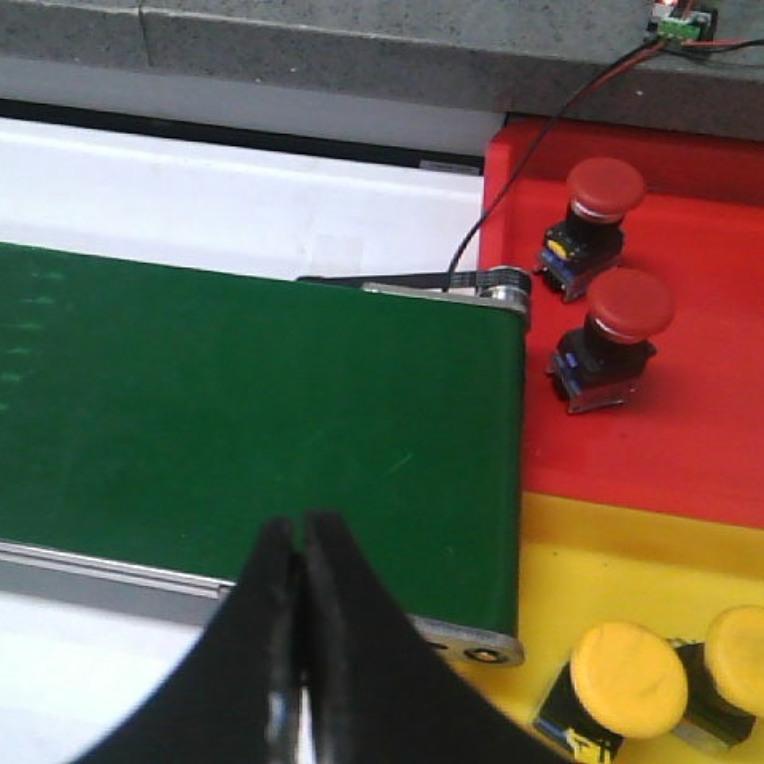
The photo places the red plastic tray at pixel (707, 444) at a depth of 40 centimeters.
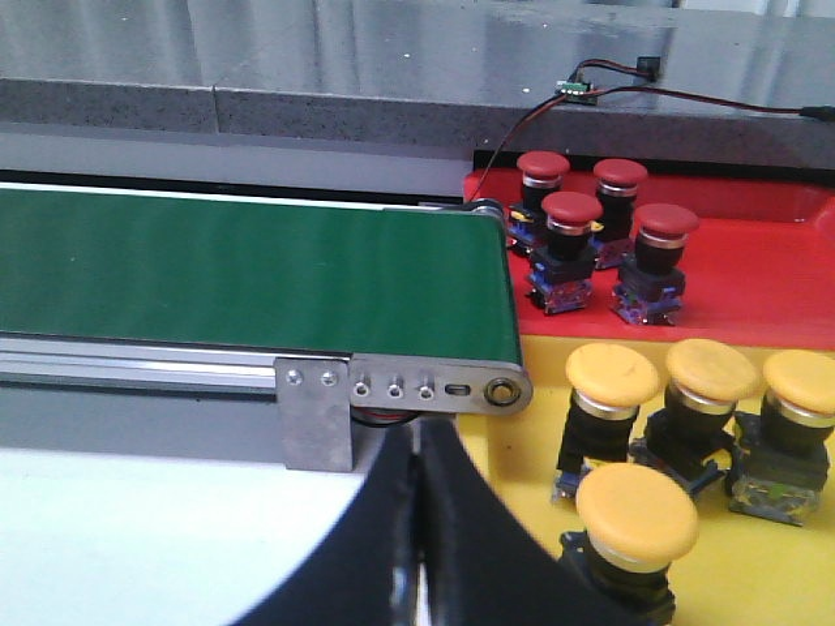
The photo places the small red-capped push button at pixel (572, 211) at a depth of 40 centimeters.
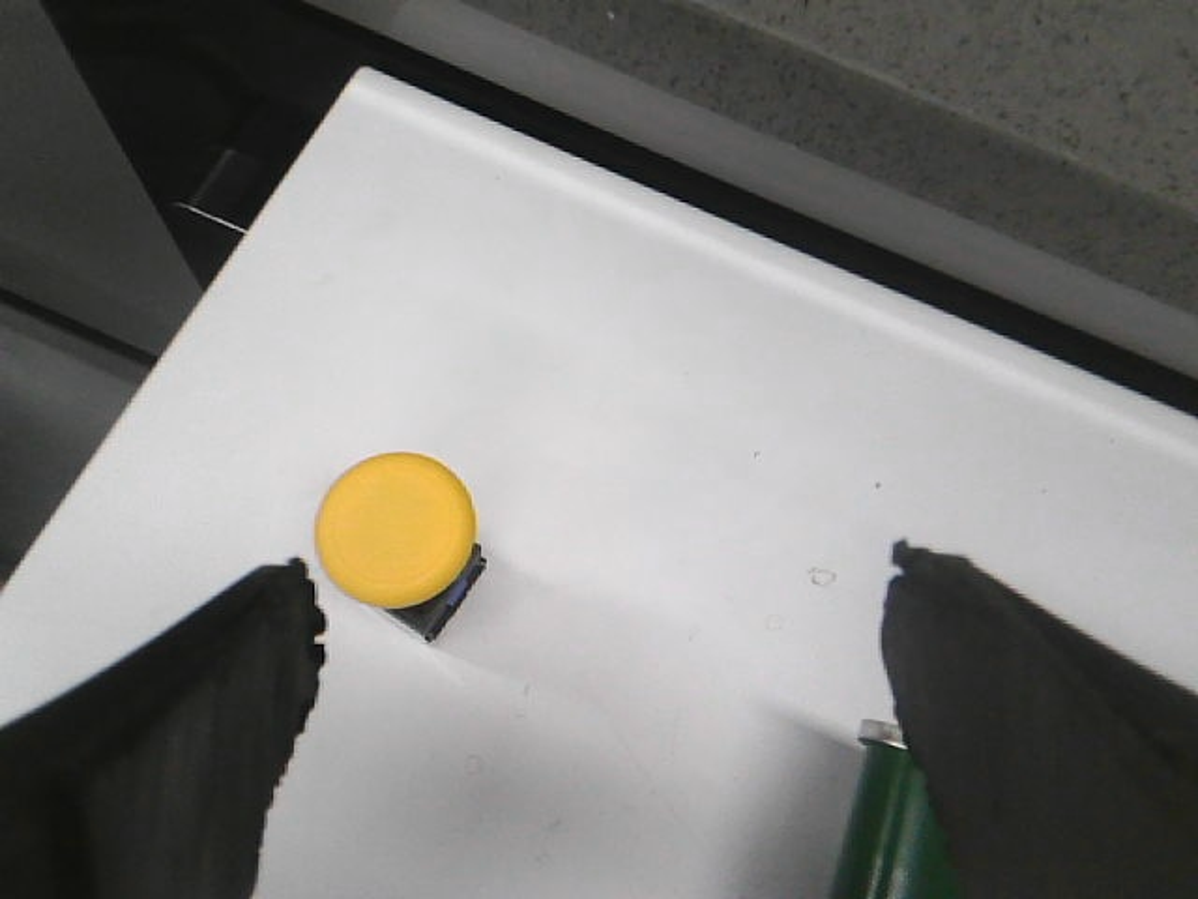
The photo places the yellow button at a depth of 22 centimeters.
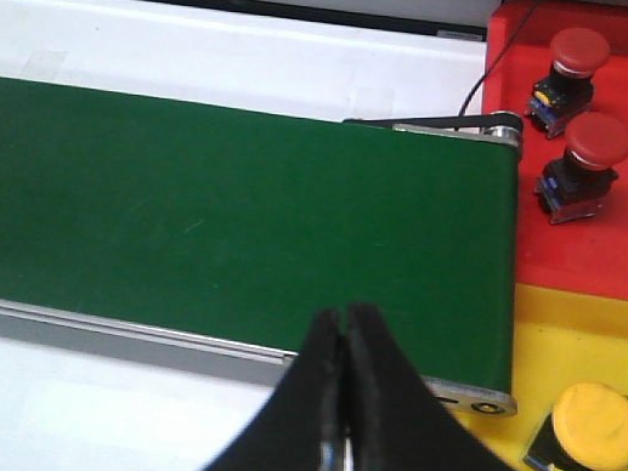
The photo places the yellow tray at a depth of 37 centimeters.
